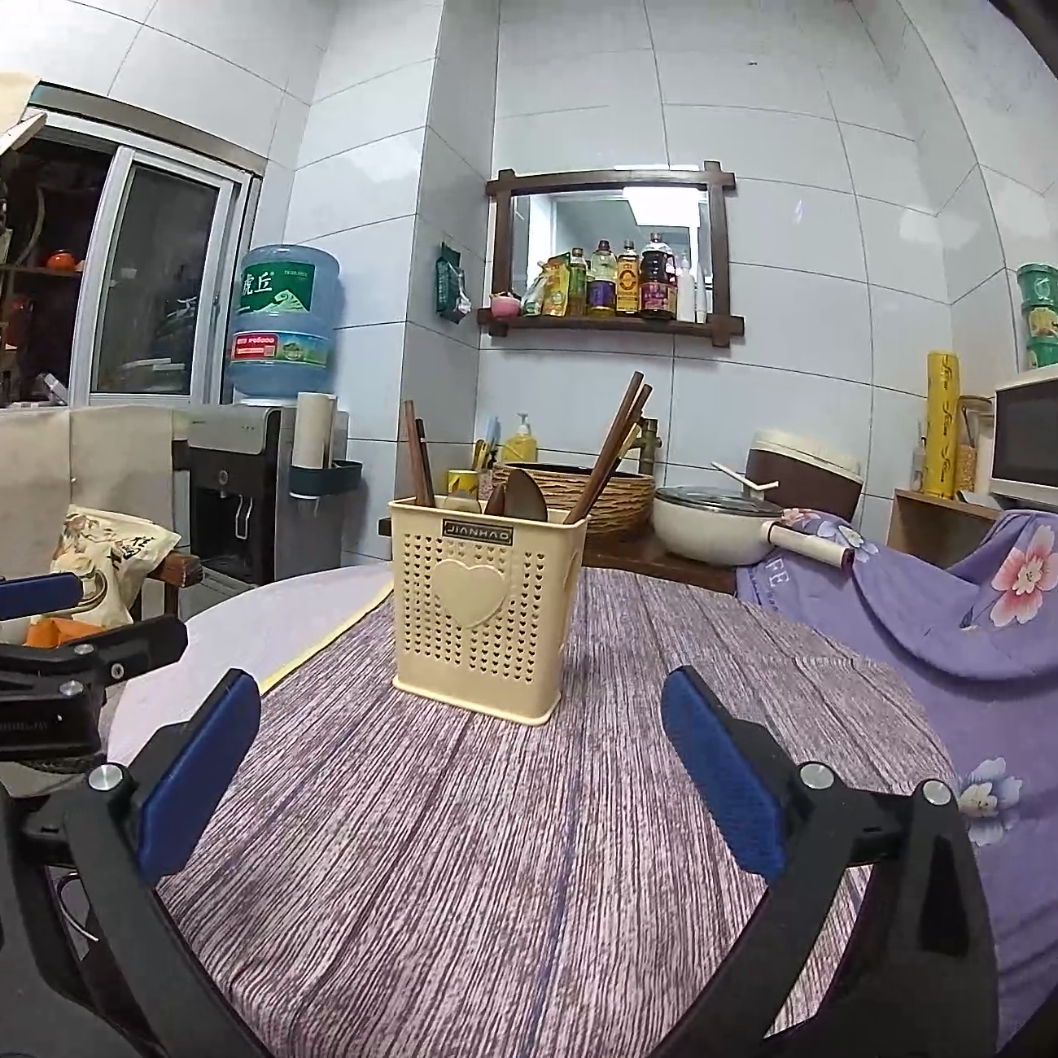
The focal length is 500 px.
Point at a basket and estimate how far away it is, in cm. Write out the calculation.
Pixel: (483, 596)
Opposite edges: (394, 608), (570, 619)
Apparent size = √((570 - 394)² + (619 - 608)²) = 176 px
Actual size ≈ 13.6 cm
Distance from the camera = focal length × actual size / apparent size = 500 × 13.6 / 176 = 38.6 cm
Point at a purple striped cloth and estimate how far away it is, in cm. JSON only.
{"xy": [407, 876], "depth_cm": 20.2}
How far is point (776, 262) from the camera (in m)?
1.047
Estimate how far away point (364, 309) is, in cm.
120.3
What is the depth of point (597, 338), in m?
1.332
